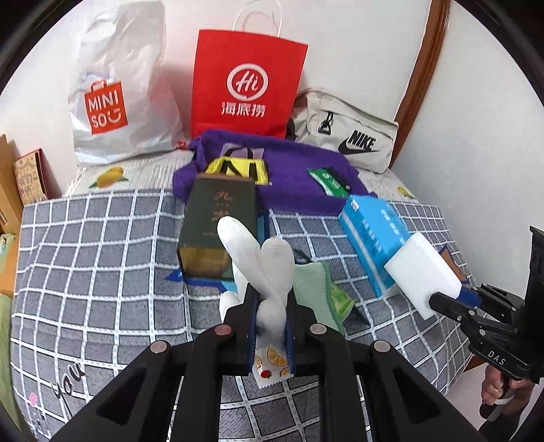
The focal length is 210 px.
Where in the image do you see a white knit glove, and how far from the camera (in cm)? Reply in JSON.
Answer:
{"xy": [268, 258], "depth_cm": 11.0}

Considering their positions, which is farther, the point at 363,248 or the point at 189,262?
the point at 363,248

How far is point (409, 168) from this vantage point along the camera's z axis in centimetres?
65.3

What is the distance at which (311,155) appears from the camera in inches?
18.39

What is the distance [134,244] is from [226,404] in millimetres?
212

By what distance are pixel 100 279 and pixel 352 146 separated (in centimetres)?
58.3

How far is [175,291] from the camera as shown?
20.5 centimetres

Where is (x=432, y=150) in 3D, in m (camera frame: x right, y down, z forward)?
(0.594, -0.308, 0.533)

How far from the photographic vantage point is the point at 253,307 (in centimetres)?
9.3

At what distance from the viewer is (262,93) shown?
1.226 ft

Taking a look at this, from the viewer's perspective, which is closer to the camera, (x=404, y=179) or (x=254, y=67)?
(x=254, y=67)

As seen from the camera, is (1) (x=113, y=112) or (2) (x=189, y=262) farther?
(1) (x=113, y=112)

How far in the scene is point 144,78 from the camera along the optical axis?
225 millimetres

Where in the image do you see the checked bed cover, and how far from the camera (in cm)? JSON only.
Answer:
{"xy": [101, 258], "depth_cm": 20.3}

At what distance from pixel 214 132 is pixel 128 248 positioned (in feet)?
1.03

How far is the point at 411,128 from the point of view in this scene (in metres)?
0.59

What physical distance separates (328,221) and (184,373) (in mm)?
319

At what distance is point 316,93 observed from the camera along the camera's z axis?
0.42m

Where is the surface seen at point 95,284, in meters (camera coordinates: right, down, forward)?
(-0.205, 0.058, 0.180)

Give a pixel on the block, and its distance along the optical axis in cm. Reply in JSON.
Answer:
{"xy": [422, 272], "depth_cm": 16.2}
